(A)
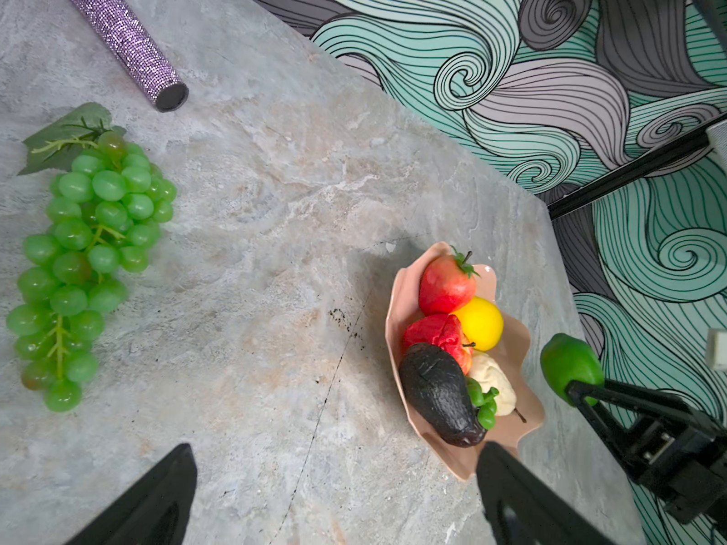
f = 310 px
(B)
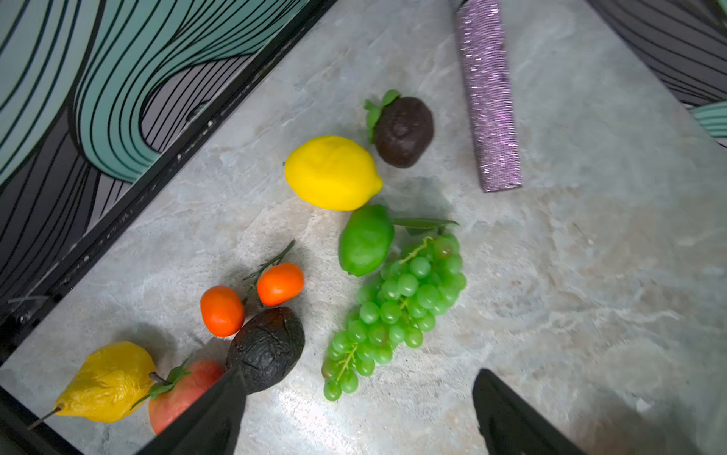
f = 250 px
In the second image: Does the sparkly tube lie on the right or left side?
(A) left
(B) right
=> B
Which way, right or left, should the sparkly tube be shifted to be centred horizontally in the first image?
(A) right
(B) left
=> A
